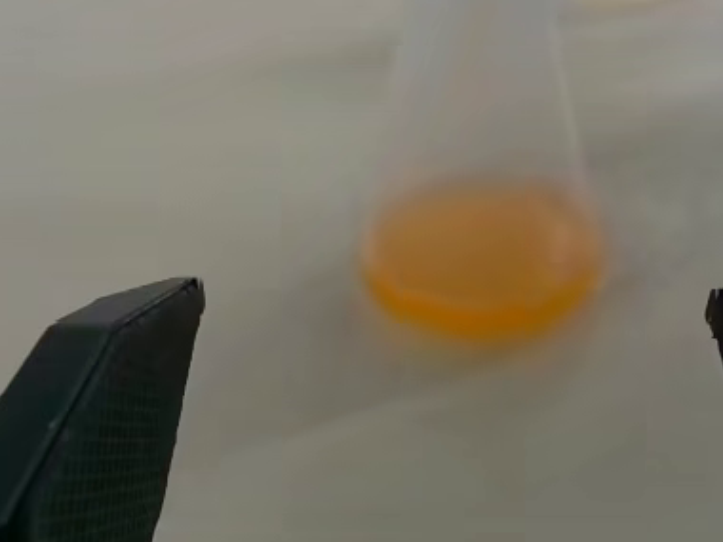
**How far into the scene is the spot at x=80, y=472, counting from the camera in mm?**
66 mm

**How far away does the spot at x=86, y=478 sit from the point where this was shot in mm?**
67 mm

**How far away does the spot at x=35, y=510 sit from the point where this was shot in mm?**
60 mm

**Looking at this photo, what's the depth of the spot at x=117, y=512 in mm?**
73 mm

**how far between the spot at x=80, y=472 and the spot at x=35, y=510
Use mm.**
7 mm

